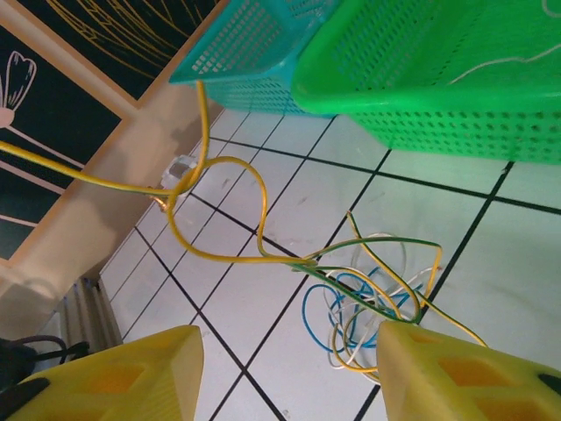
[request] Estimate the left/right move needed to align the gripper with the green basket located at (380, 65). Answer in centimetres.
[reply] Taken left-right from the claw, the green basket located at (380, 65) is located 8.9 centimetres right.
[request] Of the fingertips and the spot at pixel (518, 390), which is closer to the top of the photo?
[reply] The fingertips are nearer the top of the photo than the spot at pixel (518, 390).
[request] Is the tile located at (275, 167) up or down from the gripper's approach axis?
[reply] In the gripper's own frame, pointing straight at the tile located at (275, 167) requires the gripper to move down.
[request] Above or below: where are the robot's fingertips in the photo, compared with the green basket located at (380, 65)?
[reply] In the photo, the robot's fingertips are below the green basket located at (380, 65).
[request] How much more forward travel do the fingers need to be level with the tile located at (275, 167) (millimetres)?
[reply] In the pointing direction, the distance still to close between the jaws and the tile located at (275, 167) is 327 millimetres.
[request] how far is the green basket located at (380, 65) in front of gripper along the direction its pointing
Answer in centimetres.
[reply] The forward offset of the green basket located at (380, 65) from the gripper's fingertips along the gripper's pointing direction is 27.6 centimetres.
